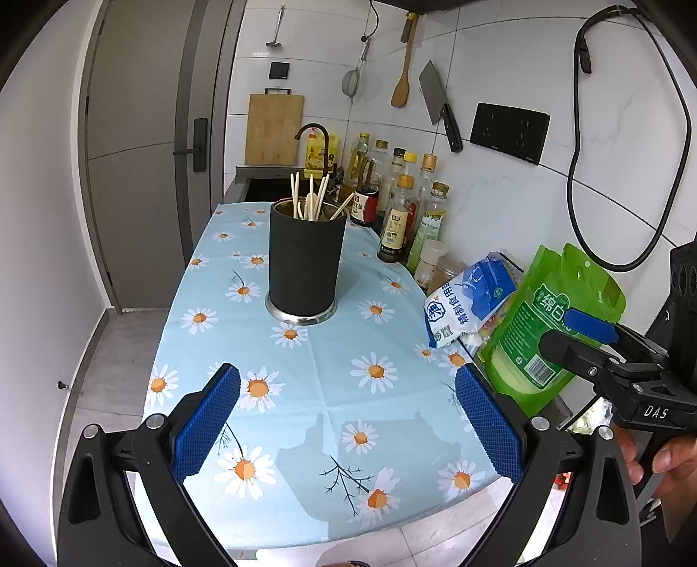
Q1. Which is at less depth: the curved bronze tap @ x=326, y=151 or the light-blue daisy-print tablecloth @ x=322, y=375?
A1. the light-blue daisy-print tablecloth

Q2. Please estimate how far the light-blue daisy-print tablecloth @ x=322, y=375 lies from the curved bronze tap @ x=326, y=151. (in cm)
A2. approximately 104.0 cm

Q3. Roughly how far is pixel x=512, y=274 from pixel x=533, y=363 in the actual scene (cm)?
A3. approximately 13.6 cm

